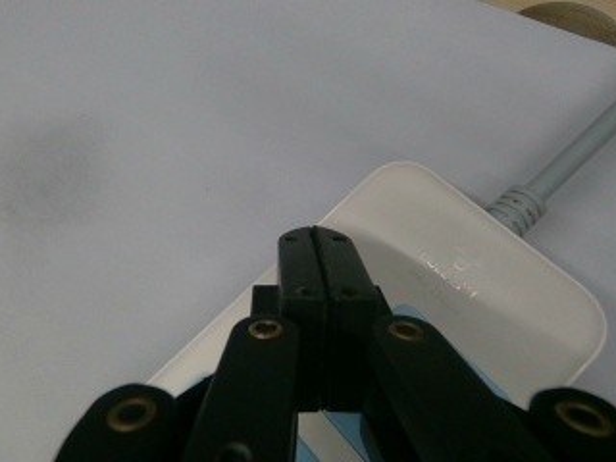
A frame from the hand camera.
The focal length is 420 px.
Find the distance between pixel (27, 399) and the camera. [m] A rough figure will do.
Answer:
0.14
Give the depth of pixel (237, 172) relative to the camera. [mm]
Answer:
158
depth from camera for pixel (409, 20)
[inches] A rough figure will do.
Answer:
7
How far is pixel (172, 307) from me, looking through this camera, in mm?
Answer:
143
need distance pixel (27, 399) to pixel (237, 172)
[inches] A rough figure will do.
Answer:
4
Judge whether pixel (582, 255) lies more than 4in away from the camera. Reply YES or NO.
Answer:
YES.
